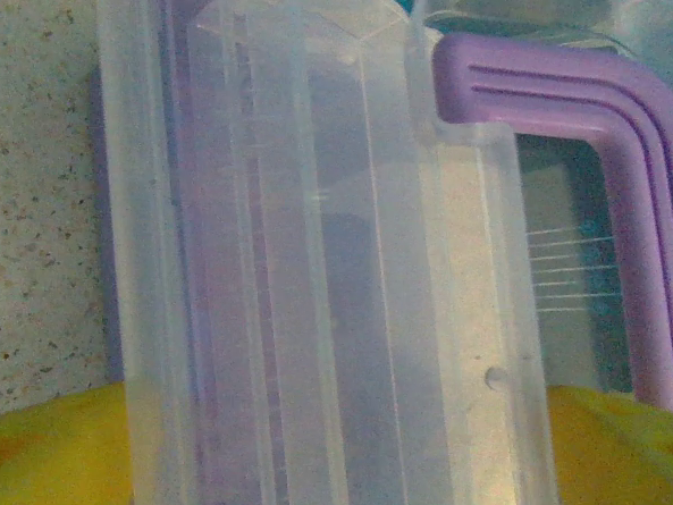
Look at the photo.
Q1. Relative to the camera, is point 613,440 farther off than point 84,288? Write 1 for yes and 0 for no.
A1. 0

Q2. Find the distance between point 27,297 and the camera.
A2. 16.2 cm

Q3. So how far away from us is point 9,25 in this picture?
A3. 16.6 cm

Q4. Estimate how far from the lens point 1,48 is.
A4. 16.4 cm

